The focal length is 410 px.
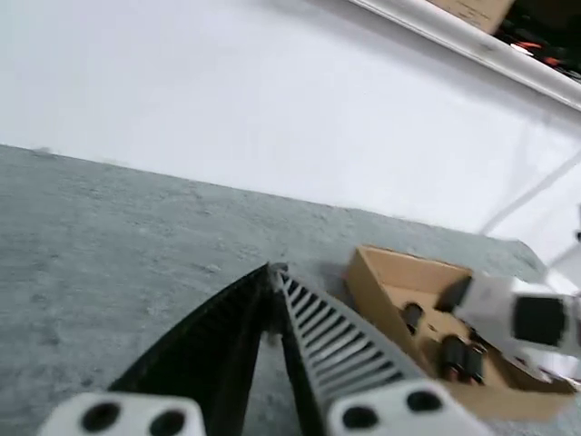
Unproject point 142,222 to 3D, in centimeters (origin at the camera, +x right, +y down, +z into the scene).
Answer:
(-13.2, 0.2, 36.6)

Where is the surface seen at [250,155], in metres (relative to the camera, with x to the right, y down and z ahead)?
(-0.048, -0.077, 0.493)

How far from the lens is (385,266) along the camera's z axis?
0.423 meters

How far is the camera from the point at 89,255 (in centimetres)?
30.8

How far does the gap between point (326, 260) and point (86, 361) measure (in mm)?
252

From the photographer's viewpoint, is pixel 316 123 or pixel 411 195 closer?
pixel 316 123

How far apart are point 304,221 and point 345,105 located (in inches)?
5.84

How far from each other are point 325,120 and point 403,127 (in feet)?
0.380

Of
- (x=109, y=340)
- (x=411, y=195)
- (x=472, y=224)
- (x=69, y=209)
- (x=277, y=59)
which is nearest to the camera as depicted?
(x=109, y=340)

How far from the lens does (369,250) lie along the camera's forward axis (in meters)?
0.407

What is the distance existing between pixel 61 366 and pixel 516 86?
0.612m

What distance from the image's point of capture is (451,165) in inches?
23.90

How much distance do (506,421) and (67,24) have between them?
49.7 centimetres

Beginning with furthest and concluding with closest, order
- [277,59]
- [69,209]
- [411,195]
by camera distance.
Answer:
[411,195], [277,59], [69,209]

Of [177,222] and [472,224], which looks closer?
[177,222]

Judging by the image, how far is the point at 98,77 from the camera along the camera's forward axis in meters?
0.393

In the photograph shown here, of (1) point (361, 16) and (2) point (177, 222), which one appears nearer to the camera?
(2) point (177, 222)

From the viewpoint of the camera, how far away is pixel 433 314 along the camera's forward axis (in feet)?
1.369

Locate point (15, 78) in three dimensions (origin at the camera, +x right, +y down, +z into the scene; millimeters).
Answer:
(-249, -128, 371)

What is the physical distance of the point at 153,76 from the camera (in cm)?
40.8

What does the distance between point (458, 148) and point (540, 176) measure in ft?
0.652

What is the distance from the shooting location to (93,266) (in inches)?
11.80

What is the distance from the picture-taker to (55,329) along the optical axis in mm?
246
